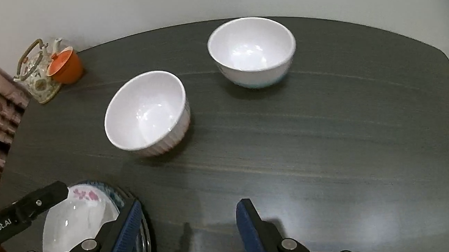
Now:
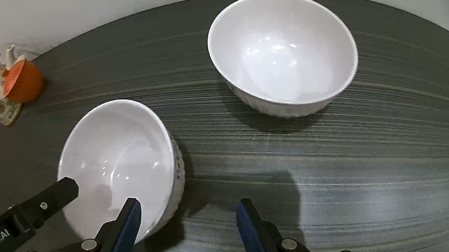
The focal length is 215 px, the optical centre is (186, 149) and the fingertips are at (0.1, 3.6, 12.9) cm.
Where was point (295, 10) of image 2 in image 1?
[262, 27]
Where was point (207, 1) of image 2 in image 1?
[210, 23]
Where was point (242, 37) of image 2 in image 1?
[231, 44]
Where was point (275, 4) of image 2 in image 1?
[250, 24]
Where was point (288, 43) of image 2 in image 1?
[259, 48]
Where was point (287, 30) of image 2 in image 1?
[259, 39]
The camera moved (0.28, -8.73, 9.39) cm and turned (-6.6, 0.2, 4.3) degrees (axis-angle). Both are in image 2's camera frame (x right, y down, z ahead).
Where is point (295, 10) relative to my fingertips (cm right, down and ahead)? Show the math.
Match in image 1: (262, 27)
Lens distortion: too large to triangulate
Depth: about 12.7 cm
Right of the camera: about 8.6 cm
Down from the camera: about -11.0 cm
From the fingertips = (right, down, depth) - fingertips = (8.6, -11.0, 12.7) - (0.1, 3.6, 12.9) = (8.5, -14.6, -0.2) cm
Would the fingertips close on that exact spot? no
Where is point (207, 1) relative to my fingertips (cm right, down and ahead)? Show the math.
Match in image 1: (210, 23)
Lens distortion: significant, but it mostly cancels in the depth
Without the rotation = (210, 23) rotated by (6.6, -0.2, -4.3) degrees = (200, -14)
Disparity in y = -14 - 1 = -15 px
Pixels from centre = -14 - 149 = -163 px
Depth = (focal length * move down - pixels from centre * move ahead) / disparity = (215 * (-8.73) - (-163) * 9.39) / (-15) = (-1876.95 - (-1530.57)) / (-15) = -346.38 / (-15) = 23.1 cm
Right of the camera: about 2.8 cm
Down from the camera: about -19.2 cm
From the fingertips = (right, down, depth) - fingertips = (2.8, -19.2, 23.1) - (0.1, 3.6, 12.9) = (2.7, -22.8, 10.2) cm
Would the fingertips close on that exact spot? no
